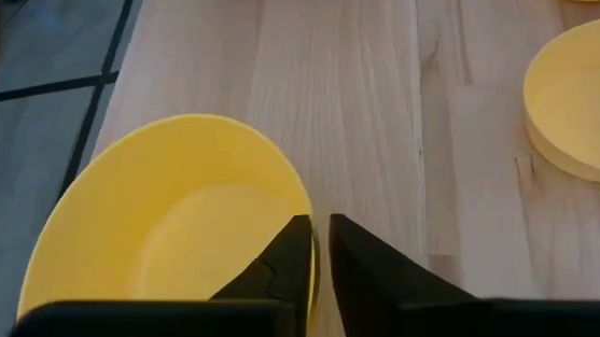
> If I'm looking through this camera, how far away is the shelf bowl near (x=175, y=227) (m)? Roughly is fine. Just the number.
0.16
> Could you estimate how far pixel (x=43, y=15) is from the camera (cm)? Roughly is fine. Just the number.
234
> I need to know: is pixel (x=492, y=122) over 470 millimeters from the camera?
nope
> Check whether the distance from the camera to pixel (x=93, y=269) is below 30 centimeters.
yep
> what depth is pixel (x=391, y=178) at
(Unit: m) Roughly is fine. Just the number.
0.15
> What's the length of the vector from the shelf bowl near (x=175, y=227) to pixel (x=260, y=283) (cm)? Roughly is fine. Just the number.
11
